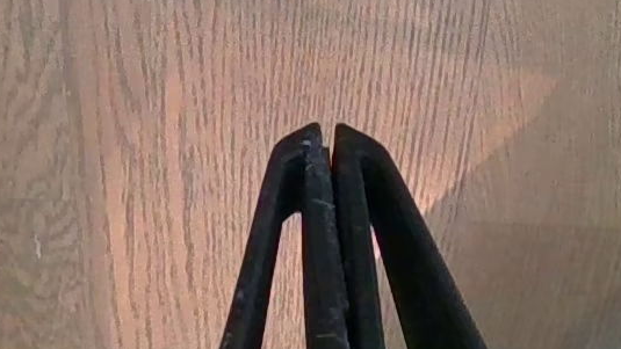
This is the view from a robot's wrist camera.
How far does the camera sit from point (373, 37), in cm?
Roughly 45.9 centimeters.
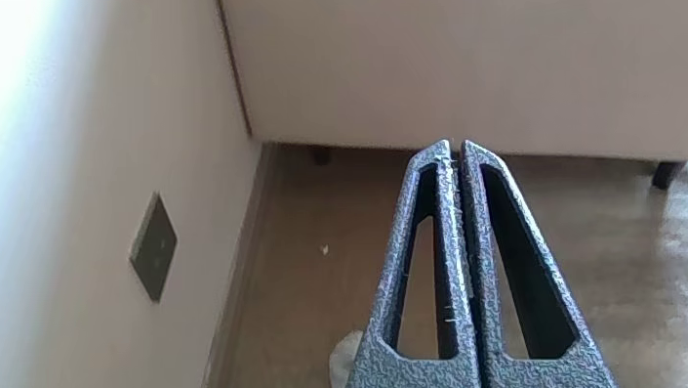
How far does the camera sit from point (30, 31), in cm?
Roughly 45.2 centimeters.
